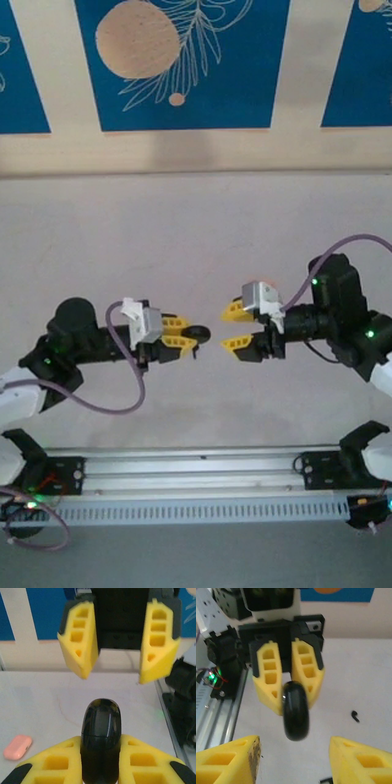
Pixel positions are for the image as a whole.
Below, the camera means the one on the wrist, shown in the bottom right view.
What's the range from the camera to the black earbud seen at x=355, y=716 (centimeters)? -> 40.9 centimeters
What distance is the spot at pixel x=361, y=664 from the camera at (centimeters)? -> 57.1 centimeters
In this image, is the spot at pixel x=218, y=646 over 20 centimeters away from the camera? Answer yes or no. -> yes
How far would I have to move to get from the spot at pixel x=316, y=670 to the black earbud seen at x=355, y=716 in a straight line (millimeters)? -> 313 millimeters
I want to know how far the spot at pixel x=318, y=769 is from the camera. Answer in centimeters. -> 31.5 centimeters
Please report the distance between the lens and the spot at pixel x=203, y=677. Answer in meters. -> 0.449 meters
